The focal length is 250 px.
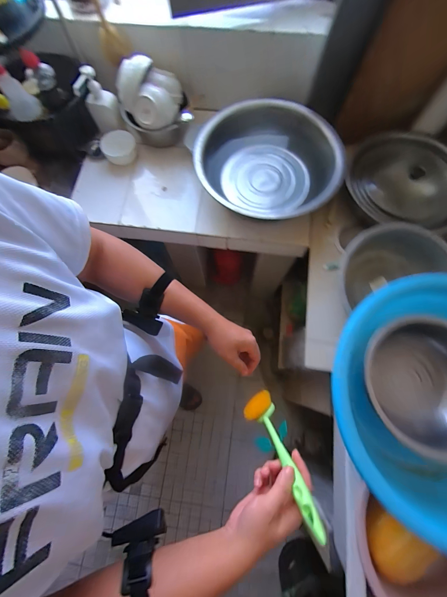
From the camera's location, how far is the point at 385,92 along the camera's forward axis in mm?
715

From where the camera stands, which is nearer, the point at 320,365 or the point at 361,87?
the point at 320,365

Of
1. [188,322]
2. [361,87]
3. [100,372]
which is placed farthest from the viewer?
[361,87]

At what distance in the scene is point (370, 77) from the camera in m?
0.688

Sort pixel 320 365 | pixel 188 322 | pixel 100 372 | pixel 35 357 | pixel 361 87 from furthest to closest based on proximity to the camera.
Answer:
pixel 361 87 → pixel 320 365 → pixel 188 322 → pixel 100 372 → pixel 35 357

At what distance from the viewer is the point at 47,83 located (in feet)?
2.275

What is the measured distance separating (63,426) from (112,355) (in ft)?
0.267

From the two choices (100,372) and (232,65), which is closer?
(100,372)

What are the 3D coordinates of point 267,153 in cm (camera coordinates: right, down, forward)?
(14.2, -46.4, 80.0)

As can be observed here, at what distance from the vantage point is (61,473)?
0.214 metres

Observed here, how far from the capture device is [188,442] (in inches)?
50.31

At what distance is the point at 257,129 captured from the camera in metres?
0.771

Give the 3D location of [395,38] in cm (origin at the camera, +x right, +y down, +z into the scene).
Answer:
(40.9, -61.8, 59.6)

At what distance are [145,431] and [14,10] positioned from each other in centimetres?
96.0

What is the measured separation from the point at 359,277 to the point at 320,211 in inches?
9.15

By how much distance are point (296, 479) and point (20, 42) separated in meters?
1.130

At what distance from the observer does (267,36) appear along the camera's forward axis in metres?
0.675

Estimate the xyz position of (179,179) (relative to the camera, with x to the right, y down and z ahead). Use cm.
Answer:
(-14.3, -38.1, 80.5)

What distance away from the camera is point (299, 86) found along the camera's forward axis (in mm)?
772

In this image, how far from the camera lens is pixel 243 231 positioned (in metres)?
0.782

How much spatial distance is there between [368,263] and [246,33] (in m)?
0.713

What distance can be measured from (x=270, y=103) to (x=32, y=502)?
3.096 feet

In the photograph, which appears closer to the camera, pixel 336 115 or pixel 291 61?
pixel 291 61
